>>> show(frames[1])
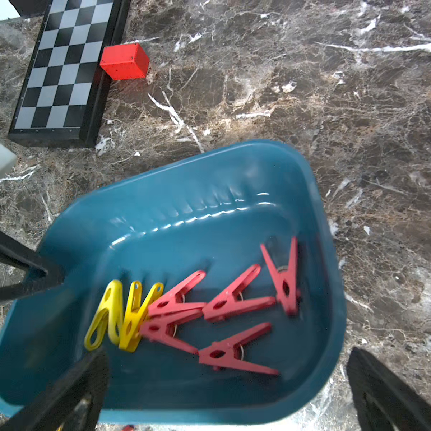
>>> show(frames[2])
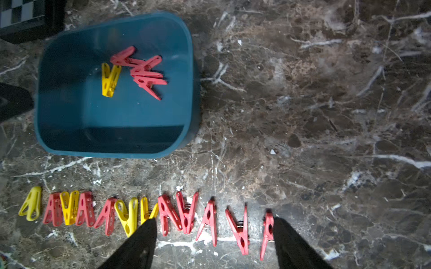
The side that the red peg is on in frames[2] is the left.
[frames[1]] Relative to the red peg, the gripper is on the left.
